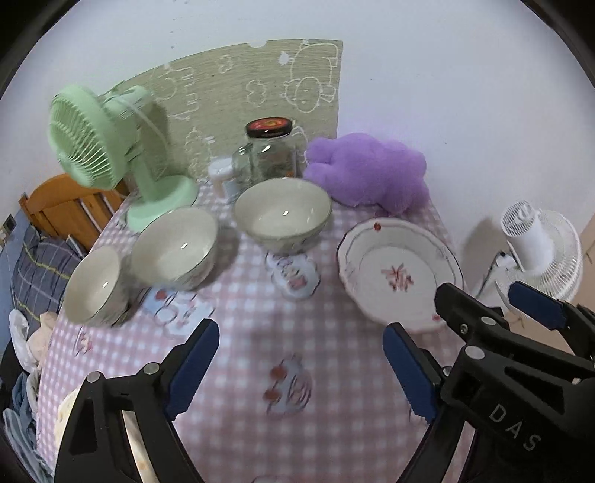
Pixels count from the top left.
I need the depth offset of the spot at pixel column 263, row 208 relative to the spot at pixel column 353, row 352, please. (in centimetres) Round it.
Approximately 8 cm.
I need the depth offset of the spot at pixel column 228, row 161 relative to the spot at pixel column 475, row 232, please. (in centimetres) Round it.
Approximately -17 cm.
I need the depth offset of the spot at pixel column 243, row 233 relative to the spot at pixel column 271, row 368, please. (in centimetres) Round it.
Approximately 12 cm.
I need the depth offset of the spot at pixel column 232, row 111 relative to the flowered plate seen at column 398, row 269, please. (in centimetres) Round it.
Approximately 5 cm.
